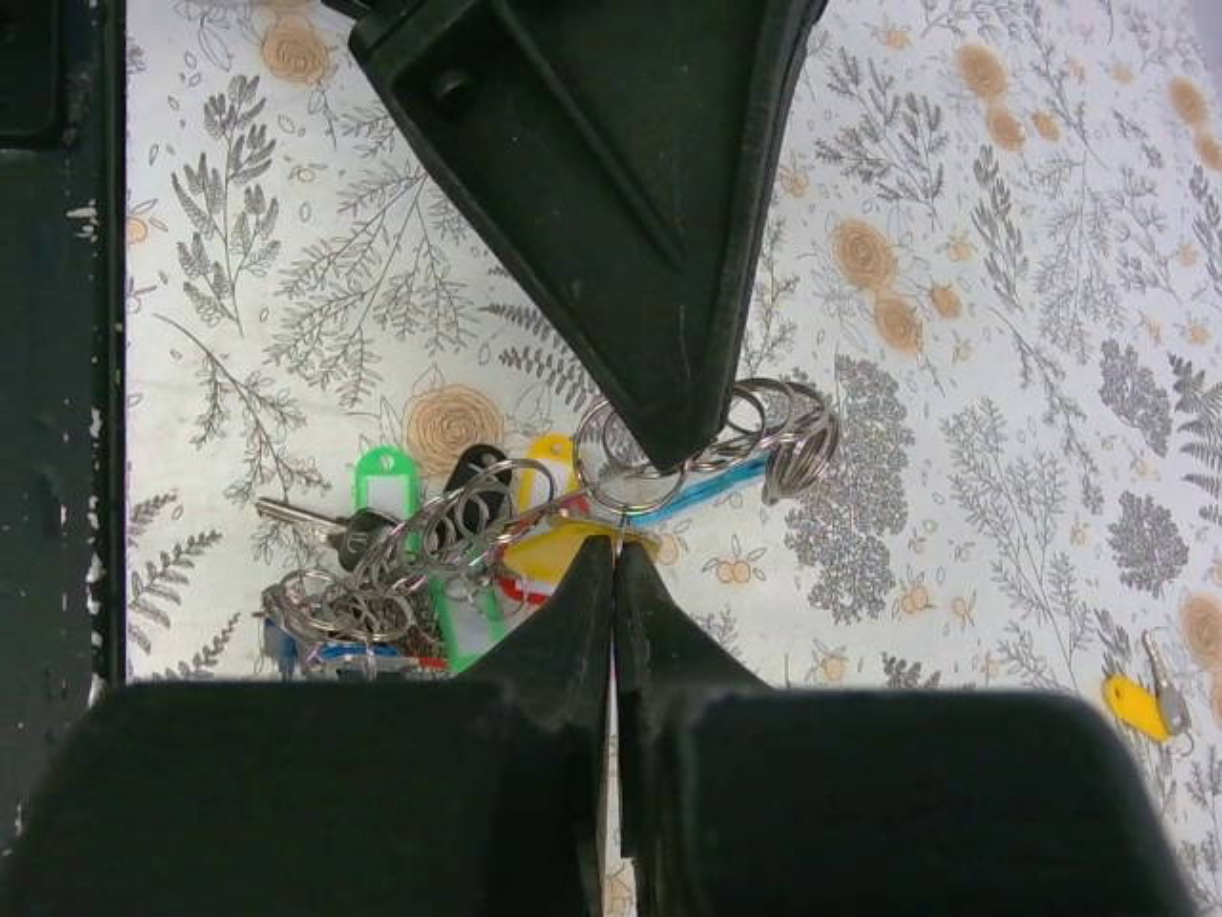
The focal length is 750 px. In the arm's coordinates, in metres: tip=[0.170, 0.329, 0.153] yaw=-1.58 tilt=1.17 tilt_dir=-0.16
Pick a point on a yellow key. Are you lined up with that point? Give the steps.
Yellow key: pixel (1131, 702)
Where the gripper would land, going straight down: (492, 615)
Offset right in the image ≈ 0.327 m
Offset up in the image ≈ -0.036 m
Image right, in the arm's axes = (cos(yaw), sin(yaw)) = (cos(-1.58), sin(-1.58)) = (-0.009, -1.000)
Image up, in the arm's axes = (-sin(yaw), cos(yaw)) = (1.000, -0.009)
Move = offset right * image right + offset up * image up = 0.327 * (-0.009, -1.000) + (-0.036) * (1.000, -0.009) = (-0.039, -0.327) m
New position = tip + move = (0.170, 0.329) + (-0.039, -0.327) = (0.131, 0.002) m
Length of the move = sqrt((-0.039)^2 + (-0.327)^2) = 0.329 m
Lined up (within 0.02 m)? 0.329 >= 0.02, so no
